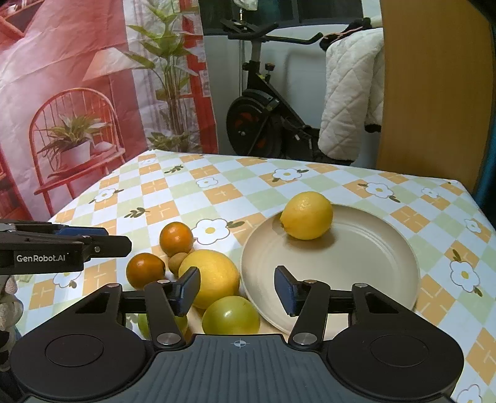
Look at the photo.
To grasp the large yellow fruit at (x=307, y=216), what opening width is needed? Use centimetres. A rough figure will do.
About 6 cm.
Calculate the distance from the exercise bike at (x=264, y=126) to the beige plate at (x=360, y=249). Use centimetres. A rough figure will do.
About 110 cm.
Nearer to camera: the exercise bike, or the beige plate?
The beige plate.
